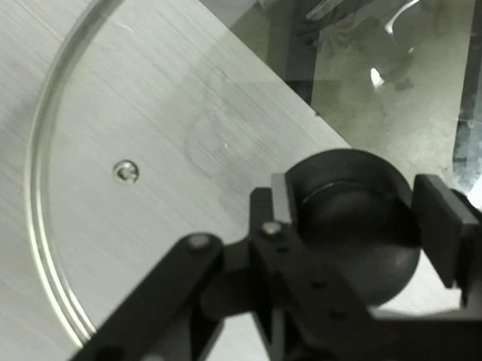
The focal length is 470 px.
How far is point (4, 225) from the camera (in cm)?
30.3
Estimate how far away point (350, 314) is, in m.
0.089
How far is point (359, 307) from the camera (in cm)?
9.0
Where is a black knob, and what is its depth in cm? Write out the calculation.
Position in the image: (358, 240)
Opposite edges: (303, 160), (415, 269)
Span in pixels = √((415 − 303)² + (269 − 160)²) = 156 px
True span ≈ 5.3 cm
Distance = focal length × true span / span in pixels = 470 × 5.3 / 156 = 16.0 cm
